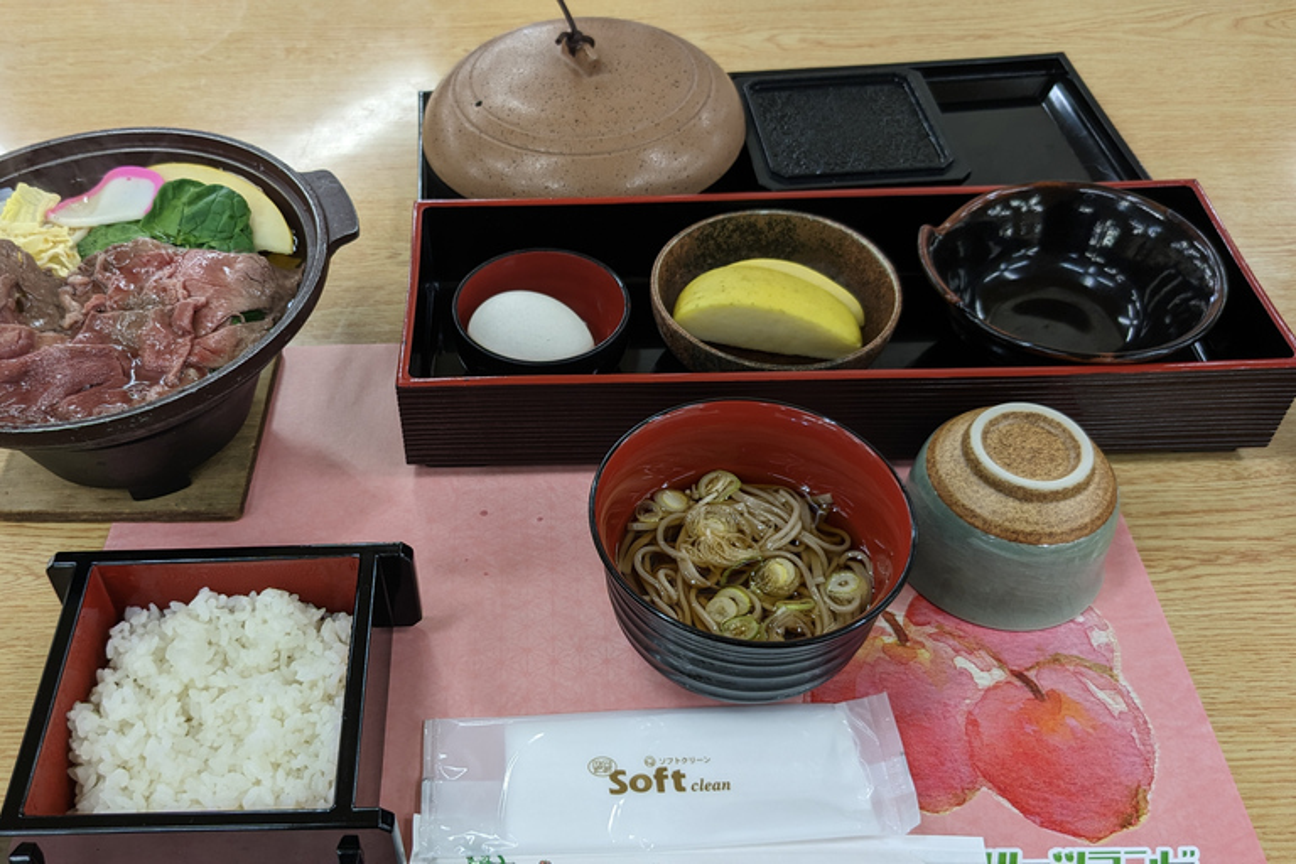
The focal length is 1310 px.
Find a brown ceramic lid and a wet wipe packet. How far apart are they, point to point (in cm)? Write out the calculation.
Brown ceramic lid: at (583, 113), depth: about 64.1 cm
Wet wipe packet: at (664, 778), depth: about 46.7 cm
Difference in the image plane: about 28.1 cm
Depth difference = 64.1 - 46.7 = 17.4 cm
Total distance = sqrt(difference in the image plane^2 + depth difference^2) = sqrt(28.1^2 + 17.4^2) = 33.1 cm
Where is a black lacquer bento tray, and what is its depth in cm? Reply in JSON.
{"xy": [923, 345], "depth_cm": 62.9}
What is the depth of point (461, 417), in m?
0.548
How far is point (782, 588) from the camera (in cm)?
49.5
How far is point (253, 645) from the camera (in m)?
0.482
